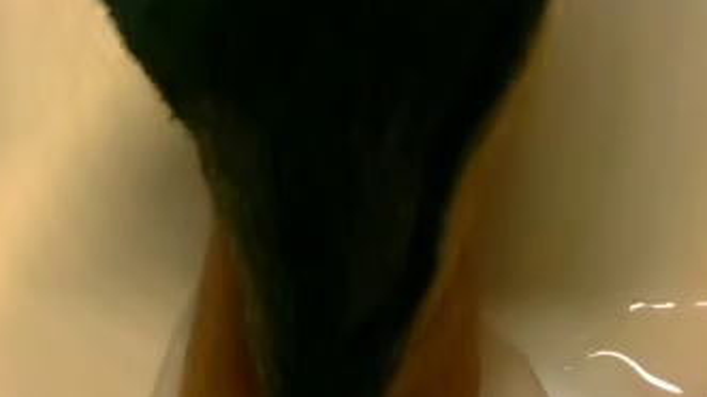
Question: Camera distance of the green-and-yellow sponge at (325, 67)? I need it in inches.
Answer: Its depth is about 3.2 in.

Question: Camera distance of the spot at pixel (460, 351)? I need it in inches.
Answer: Its depth is about 4.0 in.

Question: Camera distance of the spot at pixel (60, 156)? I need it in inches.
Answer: Its depth is about 4.1 in.

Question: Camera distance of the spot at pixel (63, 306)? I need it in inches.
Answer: Its depth is about 4.3 in.

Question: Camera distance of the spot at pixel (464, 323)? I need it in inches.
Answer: Its depth is about 4.0 in.

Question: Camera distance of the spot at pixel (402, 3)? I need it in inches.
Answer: Its depth is about 3.2 in.

